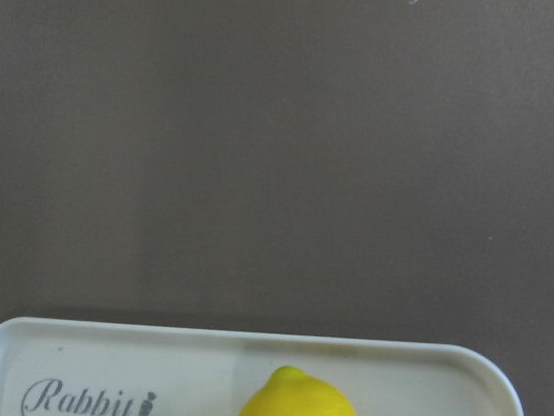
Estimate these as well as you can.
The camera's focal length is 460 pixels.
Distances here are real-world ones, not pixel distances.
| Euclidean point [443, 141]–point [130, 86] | 8 inches |
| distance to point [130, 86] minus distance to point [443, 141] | 2 inches |
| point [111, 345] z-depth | 11 inches |
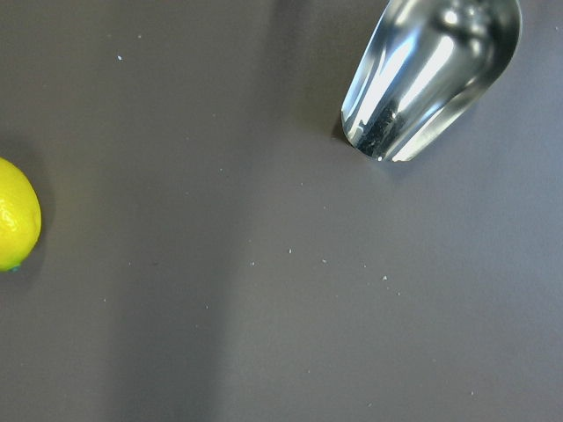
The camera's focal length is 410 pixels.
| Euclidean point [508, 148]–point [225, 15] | 10 inches |
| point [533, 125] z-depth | 13 inches |
